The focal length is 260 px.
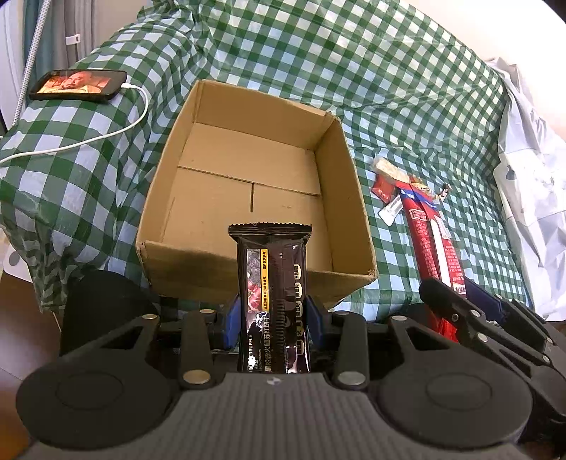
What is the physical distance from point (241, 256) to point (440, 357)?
119 mm

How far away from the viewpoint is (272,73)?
632mm

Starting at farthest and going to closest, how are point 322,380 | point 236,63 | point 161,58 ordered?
1. point 236,63
2. point 161,58
3. point 322,380

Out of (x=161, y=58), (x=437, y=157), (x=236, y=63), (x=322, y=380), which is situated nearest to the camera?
(x=322, y=380)

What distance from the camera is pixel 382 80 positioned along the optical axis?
25.25 inches

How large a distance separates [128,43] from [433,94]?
868mm

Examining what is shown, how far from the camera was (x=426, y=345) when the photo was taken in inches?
2.97

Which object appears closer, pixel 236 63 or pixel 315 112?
pixel 315 112

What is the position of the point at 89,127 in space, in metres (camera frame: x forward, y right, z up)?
(0.255, -0.240, 0.142)

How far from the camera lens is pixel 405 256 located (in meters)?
0.507

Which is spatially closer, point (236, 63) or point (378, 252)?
point (378, 252)

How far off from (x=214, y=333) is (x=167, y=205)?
312 mm

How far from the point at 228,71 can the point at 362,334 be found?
2.418 feet

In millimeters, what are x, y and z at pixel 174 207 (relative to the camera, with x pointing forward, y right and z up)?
(370, -149, 44)

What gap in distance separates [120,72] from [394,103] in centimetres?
74.7

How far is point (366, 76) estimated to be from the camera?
2.086 ft

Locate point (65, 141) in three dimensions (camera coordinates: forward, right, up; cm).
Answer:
(22.5, -25.2, 11.5)

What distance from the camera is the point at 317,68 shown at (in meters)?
0.625

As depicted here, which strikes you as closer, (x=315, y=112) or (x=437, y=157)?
(x=315, y=112)

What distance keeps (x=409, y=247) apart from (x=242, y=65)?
631 millimetres

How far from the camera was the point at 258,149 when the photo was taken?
49.2 centimetres

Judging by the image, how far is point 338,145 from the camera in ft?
1.478

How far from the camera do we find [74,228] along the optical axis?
0.236 metres
